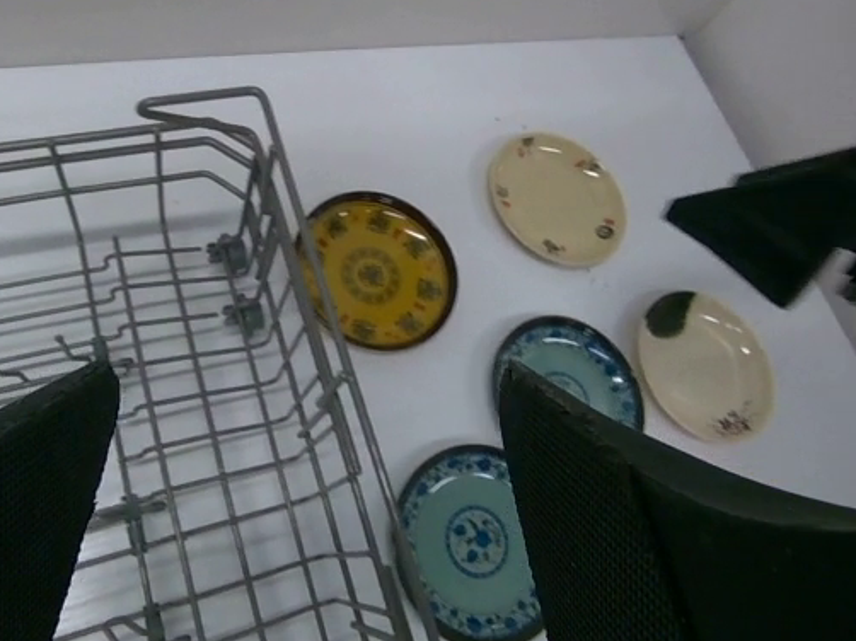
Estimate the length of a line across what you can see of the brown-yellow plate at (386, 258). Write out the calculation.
Real size ≈ 14.6 cm
Edge pixels: (360, 193), (399, 349)
Apparent size = √((399 − 360)² + (349 − 193)²) = 161 px
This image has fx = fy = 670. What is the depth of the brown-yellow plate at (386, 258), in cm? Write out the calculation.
Depth = focal length × real size ÷ apparent size = 670 × 14.6 ÷ 161 = 60.8 cm
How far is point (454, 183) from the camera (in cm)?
65.8
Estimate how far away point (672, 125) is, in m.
0.78
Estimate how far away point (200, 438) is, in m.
0.50
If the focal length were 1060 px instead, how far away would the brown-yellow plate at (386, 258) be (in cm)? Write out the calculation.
Depth = focal length × real size ÷ apparent size = 1060 × 14.6 ÷ 161 = 96.1 cm
